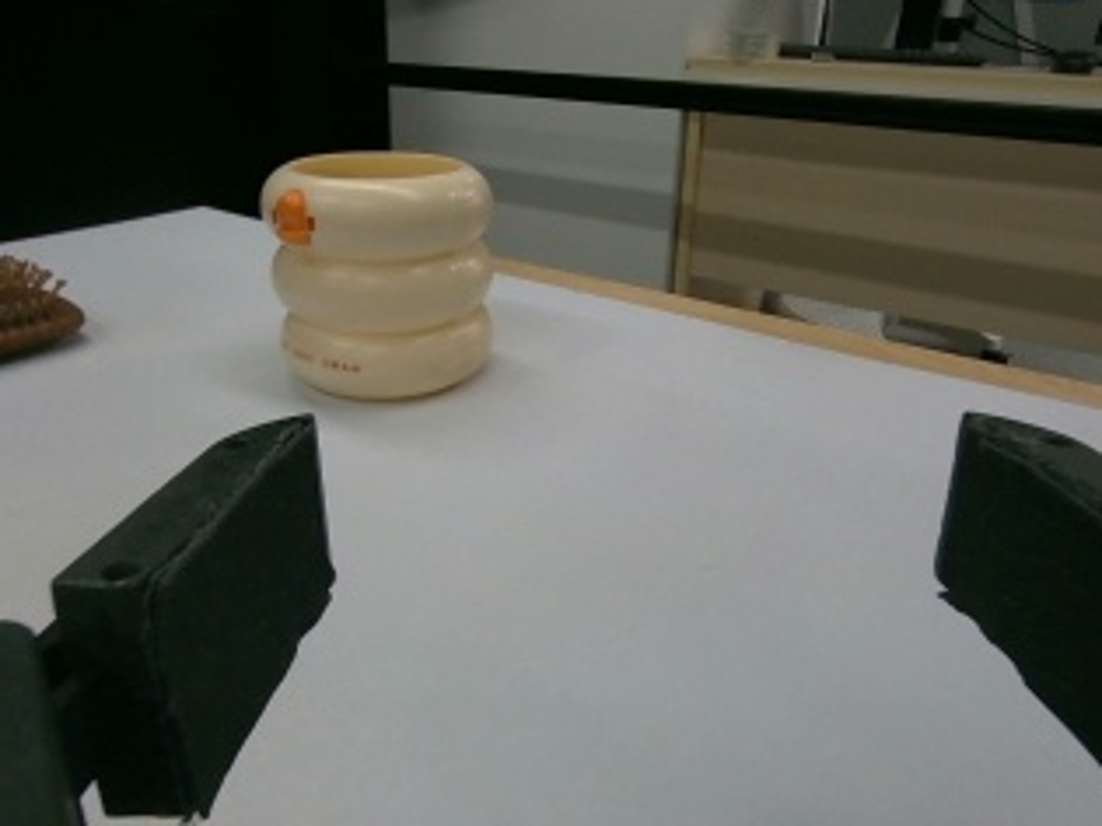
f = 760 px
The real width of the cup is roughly 0.096 meters.
